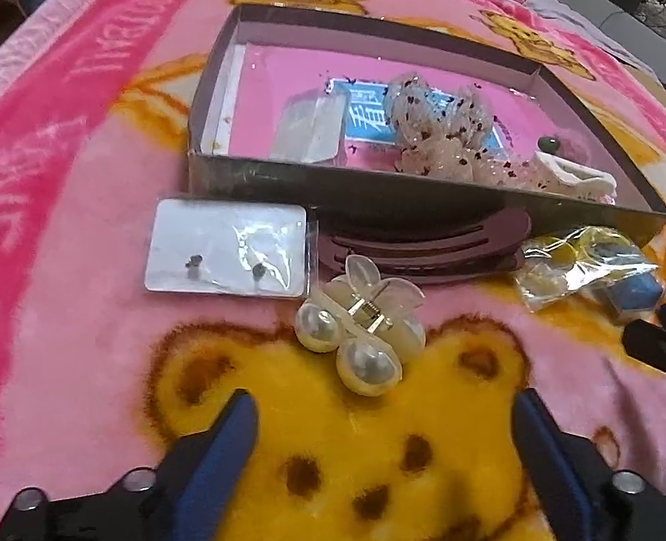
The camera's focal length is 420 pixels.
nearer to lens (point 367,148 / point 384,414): point 384,414
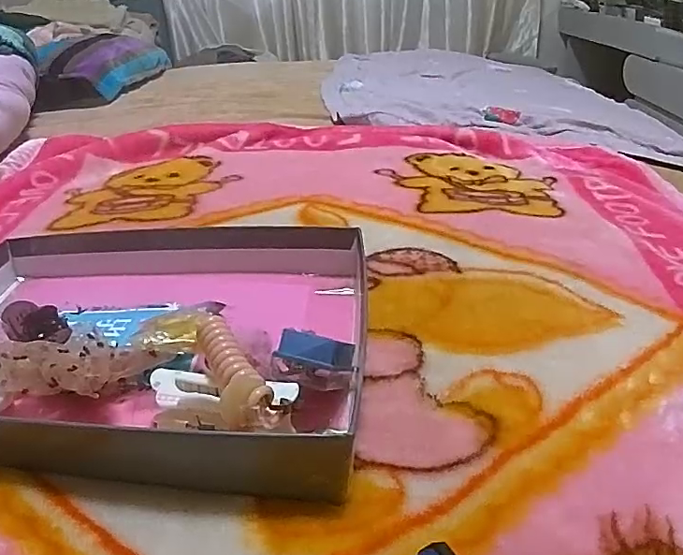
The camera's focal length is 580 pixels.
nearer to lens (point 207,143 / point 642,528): point 642,528
